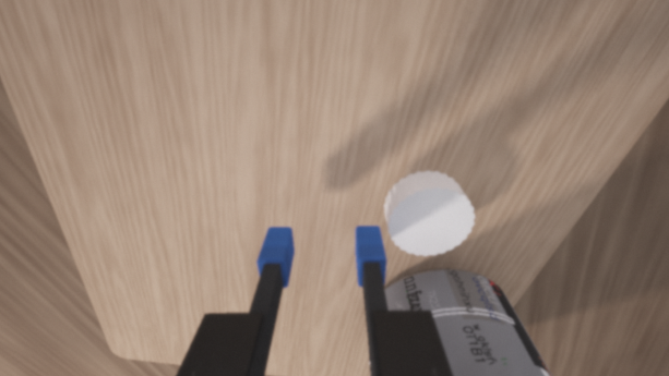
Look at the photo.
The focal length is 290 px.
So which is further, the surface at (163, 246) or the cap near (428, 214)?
The surface at (163, 246).
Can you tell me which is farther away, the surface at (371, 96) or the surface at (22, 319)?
The surface at (22, 319).
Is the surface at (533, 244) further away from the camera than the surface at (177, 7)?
Yes.
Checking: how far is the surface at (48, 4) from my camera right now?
Approx. 9.0 cm.
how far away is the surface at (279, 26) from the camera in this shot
Approx. 9.0 cm.
